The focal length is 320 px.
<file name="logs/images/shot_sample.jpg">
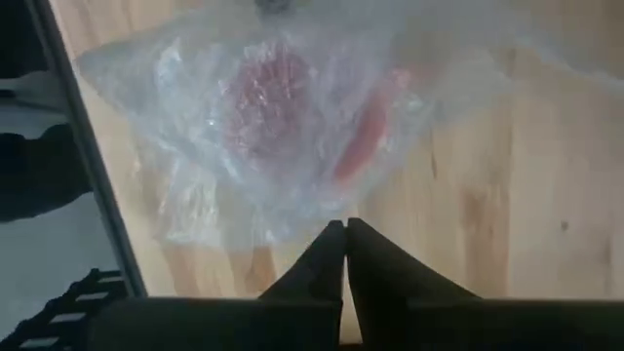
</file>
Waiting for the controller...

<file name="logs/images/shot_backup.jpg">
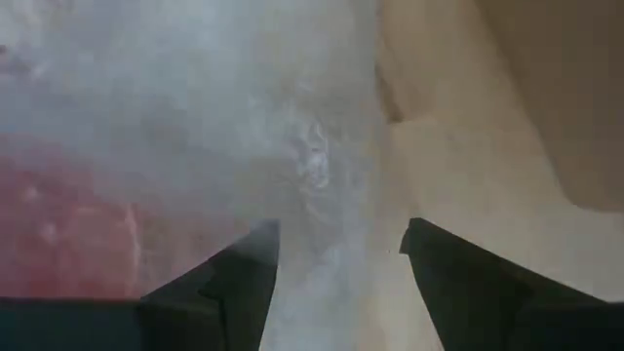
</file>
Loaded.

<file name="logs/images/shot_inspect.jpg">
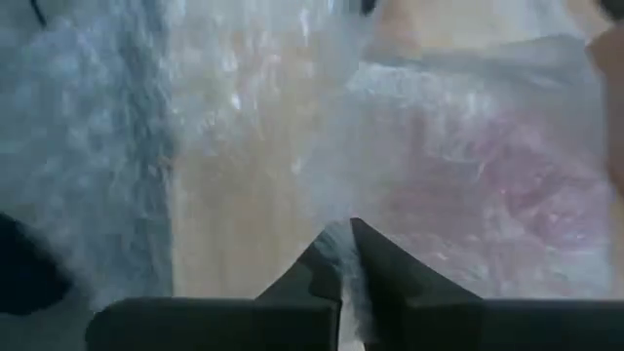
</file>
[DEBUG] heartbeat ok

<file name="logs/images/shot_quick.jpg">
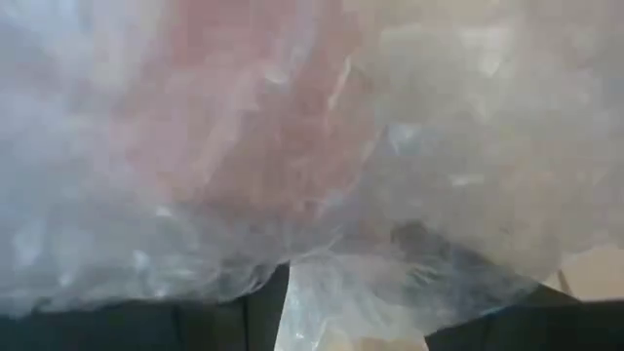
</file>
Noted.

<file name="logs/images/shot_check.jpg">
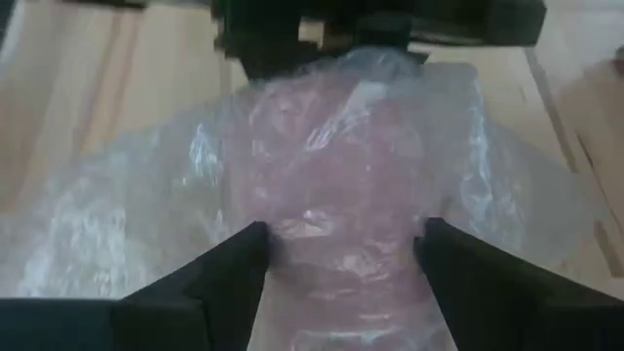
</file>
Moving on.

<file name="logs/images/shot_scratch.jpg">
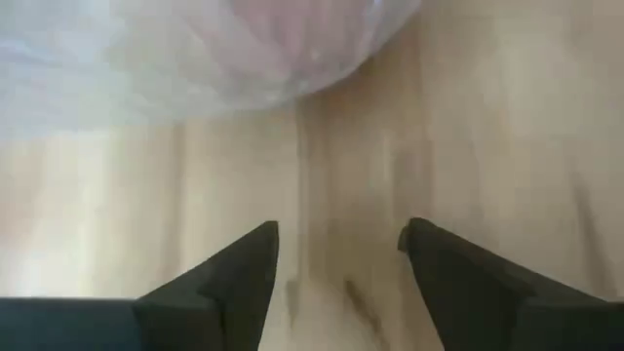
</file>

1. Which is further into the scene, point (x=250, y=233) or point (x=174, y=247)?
It would be point (x=174, y=247).
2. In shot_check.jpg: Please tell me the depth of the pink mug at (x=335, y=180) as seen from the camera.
Roughly 103 millimetres from the viewpoint.
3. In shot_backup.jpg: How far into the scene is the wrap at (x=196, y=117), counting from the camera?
Roughly 183 millimetres from the viewpoint.
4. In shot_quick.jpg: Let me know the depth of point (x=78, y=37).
Roughly 181 millimetres from the viewpoint.
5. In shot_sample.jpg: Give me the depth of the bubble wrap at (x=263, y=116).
Estimated at 270 millimetres.
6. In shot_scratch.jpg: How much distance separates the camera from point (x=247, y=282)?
Roughly 70 millimetres from the viewpoint.
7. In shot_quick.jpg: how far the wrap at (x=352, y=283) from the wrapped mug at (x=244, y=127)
Close to 95 millimetres.
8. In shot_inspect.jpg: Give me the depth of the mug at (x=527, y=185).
Roughly 278 millimetres from the viewpoint.
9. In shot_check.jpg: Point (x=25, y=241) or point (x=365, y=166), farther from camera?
Point (x=25, y=241), by depth.
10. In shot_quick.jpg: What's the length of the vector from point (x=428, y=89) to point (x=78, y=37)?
Just about 201 millimetres.
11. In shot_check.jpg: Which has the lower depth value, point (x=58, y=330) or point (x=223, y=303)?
Point (x=58, y=330) is closest.
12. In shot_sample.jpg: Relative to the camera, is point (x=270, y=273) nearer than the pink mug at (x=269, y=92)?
No.
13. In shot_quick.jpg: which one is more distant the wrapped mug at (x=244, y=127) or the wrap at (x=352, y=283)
The wrapped mug is further.
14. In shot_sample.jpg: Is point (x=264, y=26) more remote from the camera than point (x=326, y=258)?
Yes.
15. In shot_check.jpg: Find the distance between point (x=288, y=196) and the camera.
Maybe 105 millimetres.
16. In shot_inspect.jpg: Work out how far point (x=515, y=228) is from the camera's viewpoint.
I'd estimate 258 millimetres.
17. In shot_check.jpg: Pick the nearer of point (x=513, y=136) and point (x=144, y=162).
Point (x=144, y=162) is nearer the lens.
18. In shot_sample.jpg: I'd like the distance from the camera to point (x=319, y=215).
Roughly 292 millimetres from the viewpoint.
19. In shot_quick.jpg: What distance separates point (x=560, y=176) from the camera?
It's about 160 millimetres away.
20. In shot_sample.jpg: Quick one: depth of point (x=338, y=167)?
It's 278 millimetres away.
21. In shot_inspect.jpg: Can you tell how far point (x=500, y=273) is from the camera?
Point (x=500, y=273) sits about 238 millimetres away.
